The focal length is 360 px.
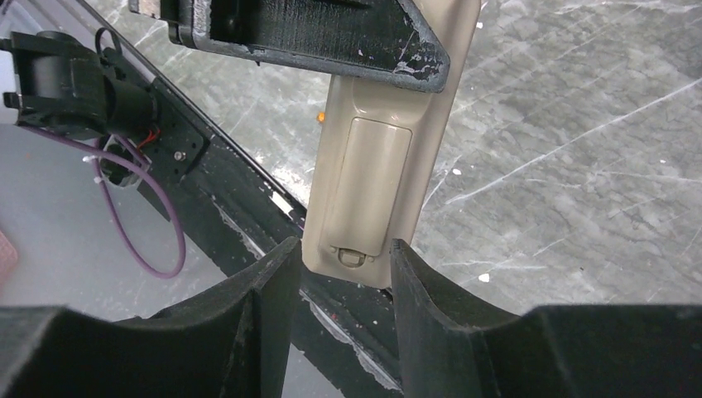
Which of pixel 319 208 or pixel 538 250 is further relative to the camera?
pixel 538 250

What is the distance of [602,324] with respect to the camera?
0.032 metres

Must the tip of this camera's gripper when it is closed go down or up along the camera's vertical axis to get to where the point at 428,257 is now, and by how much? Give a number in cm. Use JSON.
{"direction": "down", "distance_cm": 4.2}

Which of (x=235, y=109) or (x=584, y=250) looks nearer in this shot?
(x=584, y=250)

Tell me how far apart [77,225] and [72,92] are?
246 mm

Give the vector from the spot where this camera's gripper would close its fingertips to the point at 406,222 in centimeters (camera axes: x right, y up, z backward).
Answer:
(2.7, 0.8, -0.4)

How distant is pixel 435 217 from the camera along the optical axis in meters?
0.360

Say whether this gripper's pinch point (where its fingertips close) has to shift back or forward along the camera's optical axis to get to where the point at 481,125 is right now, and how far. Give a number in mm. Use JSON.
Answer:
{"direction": "forward", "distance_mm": 197}

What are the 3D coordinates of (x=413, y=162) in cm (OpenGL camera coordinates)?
(2.2, 1.4, -14.2)

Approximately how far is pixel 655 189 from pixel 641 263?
0.065 metres

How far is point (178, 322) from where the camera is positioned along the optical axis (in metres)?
0.061

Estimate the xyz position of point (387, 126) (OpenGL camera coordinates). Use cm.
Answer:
(1.1, 2.7, -13.6)

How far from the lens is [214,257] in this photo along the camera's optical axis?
16.78 inches

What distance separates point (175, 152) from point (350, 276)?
0.352m

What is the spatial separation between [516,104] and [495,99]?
0.020 m

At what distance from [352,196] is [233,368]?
86 millimetres

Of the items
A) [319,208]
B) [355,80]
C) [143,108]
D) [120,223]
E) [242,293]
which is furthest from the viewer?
[120,223]

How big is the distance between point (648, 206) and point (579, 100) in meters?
0.110

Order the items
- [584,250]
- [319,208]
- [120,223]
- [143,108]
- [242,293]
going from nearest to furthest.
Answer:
[242,293]
[319,208]
[584,250]
[143,108]
[120,223]

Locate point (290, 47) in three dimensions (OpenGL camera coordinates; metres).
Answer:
(-0.023, 0.050, -0.120)

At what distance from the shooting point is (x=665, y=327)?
0.032m

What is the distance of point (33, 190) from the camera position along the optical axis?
50.8 cm

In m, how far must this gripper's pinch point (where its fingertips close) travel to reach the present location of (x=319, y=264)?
0.021

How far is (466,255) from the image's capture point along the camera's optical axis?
353 millimetres

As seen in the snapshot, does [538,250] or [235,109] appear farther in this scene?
[235,109]

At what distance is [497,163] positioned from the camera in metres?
0.343

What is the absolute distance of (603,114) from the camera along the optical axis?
31.8cm
